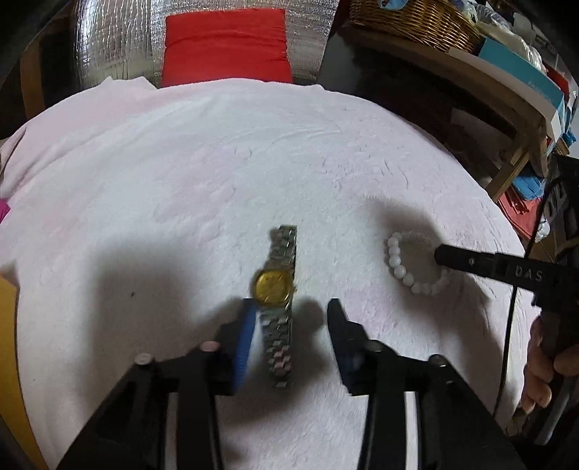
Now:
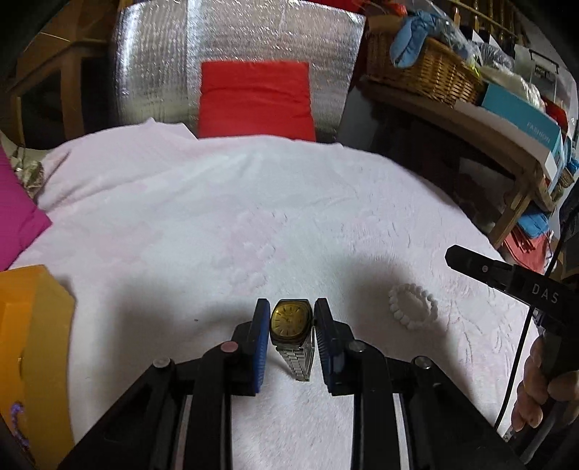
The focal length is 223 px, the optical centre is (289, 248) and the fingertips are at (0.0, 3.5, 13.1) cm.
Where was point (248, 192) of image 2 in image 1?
[210, 129]
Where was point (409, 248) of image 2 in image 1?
[407, 190]
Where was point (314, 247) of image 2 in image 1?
[287, 184]
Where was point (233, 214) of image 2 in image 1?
[189, 152]
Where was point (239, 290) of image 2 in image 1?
[185, 246]
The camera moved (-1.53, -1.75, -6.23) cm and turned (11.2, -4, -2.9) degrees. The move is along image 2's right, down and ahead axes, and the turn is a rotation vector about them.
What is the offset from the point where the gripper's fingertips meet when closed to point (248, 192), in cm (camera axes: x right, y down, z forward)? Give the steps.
In image 1: (210, 129)
Lens distortion: too large to triangulate
Estimated depth ≈ 34.4 cm
Right of the camera ≈ -6.6 cm
Down from the camera ≈ -8.9 cm
Offset = (right, down, depth) − fingertips = (-6.6, -8.9, 34.4) − (0.0, 3.5, 13.1) = (-6.6, -12.4, 21.3) cm
Would the fingertips close on that exact spot? no
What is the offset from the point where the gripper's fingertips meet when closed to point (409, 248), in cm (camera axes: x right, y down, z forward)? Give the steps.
In image 1: (407, 190)
Lens distortion: large, but it mostly cancels out here
Corrected for the turn = (407, 190) rotated by (-11.2, 4, 2.9) degrees = (426, 240)
Parallax in x = 426 − 409 = 17 px
Pixels from centre = 426 − 289 = 137 px
Depth = (focal length × move right − pixels from centre × move ahead) ÷ parallax = (223 × (-1.53) − 137 × (-6.23)) ÷ 17 = (-341.19 − (-853.51)) ÷ 17 = 512.32 ÷ 17 = 30.1 cm
Right of the camera ≈ 18.1 cm
Down from the camera ≈ 0.1 cm
Offset = (right, down, depth) − fingertips = (18.1, 0.1, 30.1) − (0.0, 3.5, 13.1) = (18.1, -3.4, 17.0) cm
Would the fingertips close on that exact spot? no
